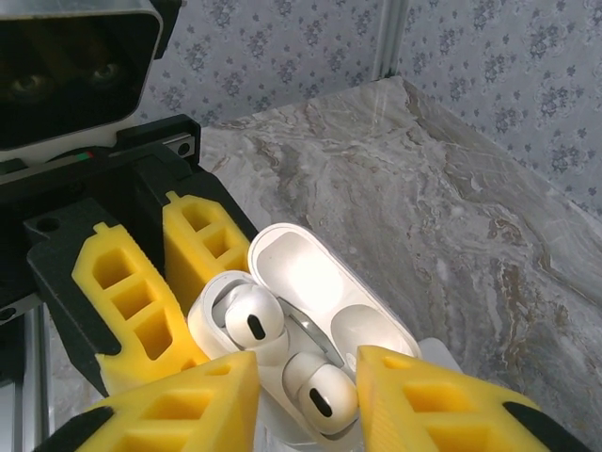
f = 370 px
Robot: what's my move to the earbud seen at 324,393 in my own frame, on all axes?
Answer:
Right by 0.005m, then down by 0.006m, then back by 0.003m
